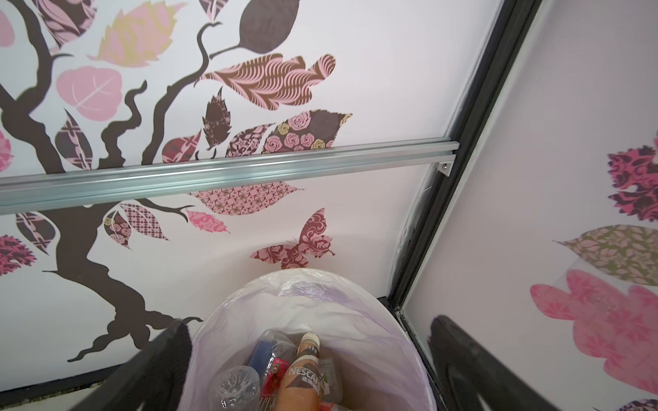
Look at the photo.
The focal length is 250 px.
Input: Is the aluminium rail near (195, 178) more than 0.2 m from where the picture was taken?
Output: Yes
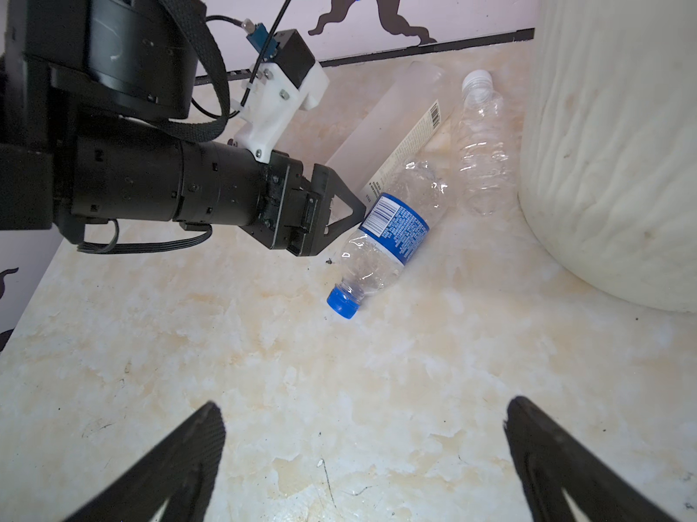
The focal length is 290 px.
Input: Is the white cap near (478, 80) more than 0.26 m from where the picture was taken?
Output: Yes
